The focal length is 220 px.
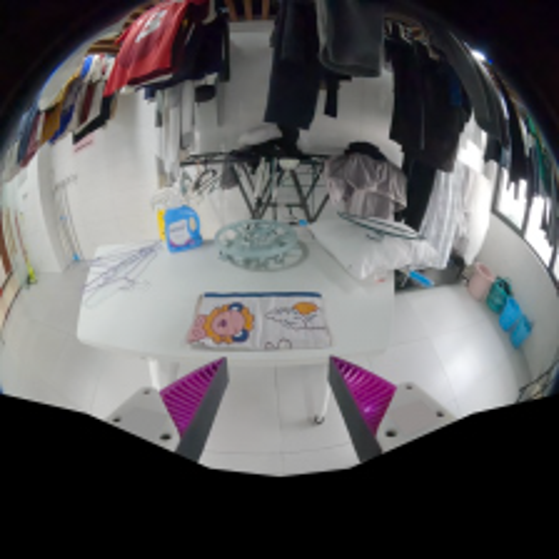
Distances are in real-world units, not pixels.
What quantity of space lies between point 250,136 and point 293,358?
144.7cm

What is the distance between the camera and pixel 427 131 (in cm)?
81.2

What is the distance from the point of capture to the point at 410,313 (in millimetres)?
1718

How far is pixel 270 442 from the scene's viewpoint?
88.6 centimetres

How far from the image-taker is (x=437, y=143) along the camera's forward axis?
82.4 centimetres

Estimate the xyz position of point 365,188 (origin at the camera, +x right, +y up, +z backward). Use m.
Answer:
(0.531, 0.559, -1.200)

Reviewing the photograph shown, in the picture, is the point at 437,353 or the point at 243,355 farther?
the point at 437,353

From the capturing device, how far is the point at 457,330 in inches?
59.46

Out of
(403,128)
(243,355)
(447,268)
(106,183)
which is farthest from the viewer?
(447,268)

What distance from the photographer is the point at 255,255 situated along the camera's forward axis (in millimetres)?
717

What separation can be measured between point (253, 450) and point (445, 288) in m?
2.547

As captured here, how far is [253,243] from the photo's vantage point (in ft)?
2.654

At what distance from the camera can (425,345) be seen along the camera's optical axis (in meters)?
1.413

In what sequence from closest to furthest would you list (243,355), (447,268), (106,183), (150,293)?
1. (243,355)
2. (150,293)
3. (106,183)
4. (447,268)

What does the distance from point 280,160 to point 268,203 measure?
0.959 ft

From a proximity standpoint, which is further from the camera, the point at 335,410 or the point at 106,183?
the point at 106,183

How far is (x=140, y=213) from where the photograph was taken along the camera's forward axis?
1.785 metres

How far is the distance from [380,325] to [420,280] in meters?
0.355

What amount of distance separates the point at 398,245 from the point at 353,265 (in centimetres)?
20.3

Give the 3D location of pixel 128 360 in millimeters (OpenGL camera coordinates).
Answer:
(-1073, -581, -1185)

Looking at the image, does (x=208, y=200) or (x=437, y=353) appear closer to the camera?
(x=437, y=353)

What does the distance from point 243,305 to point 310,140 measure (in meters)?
1.623

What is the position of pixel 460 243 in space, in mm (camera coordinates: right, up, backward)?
(2092, 410, -1840)
